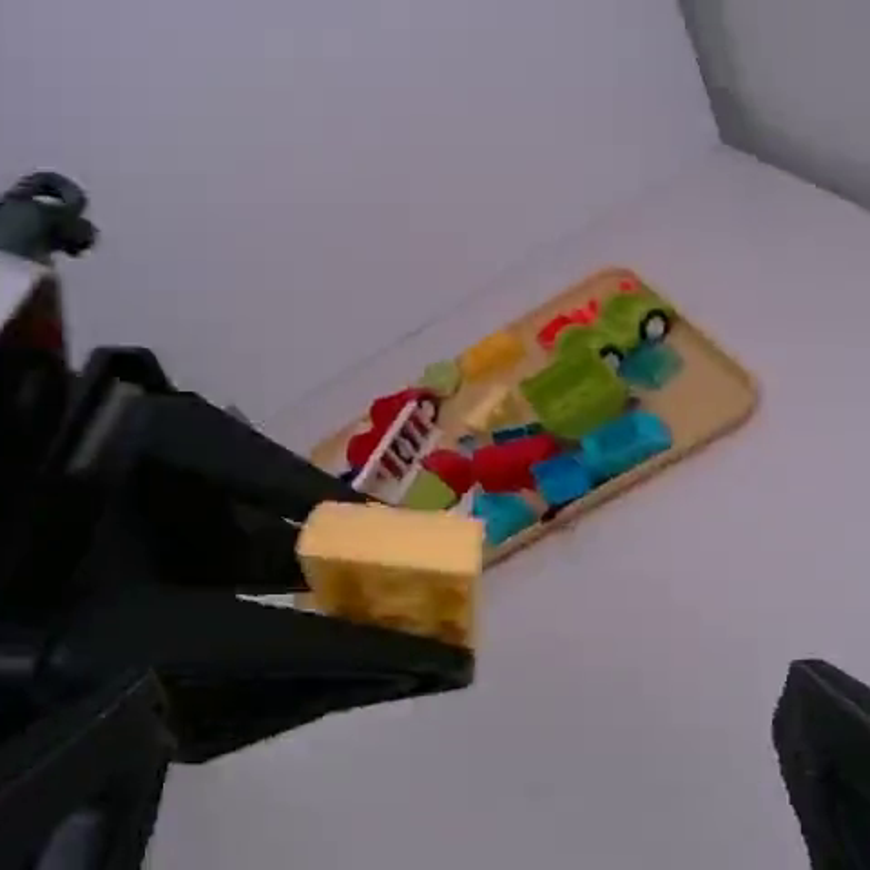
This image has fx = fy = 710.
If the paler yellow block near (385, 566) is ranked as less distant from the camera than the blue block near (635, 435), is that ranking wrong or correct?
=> correct
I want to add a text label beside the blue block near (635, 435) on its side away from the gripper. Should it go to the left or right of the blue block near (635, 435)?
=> right
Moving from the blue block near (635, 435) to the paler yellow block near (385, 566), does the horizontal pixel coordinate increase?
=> no
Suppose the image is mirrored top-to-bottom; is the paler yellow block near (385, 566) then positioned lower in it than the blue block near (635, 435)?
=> no
